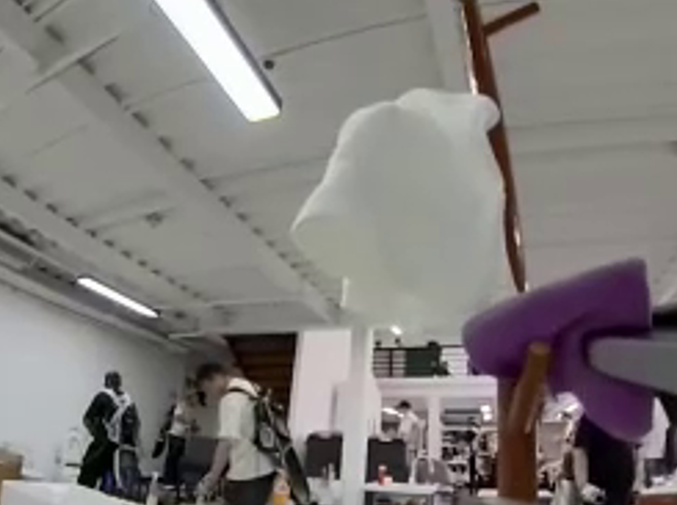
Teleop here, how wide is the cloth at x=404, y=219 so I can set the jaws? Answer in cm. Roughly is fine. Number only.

17

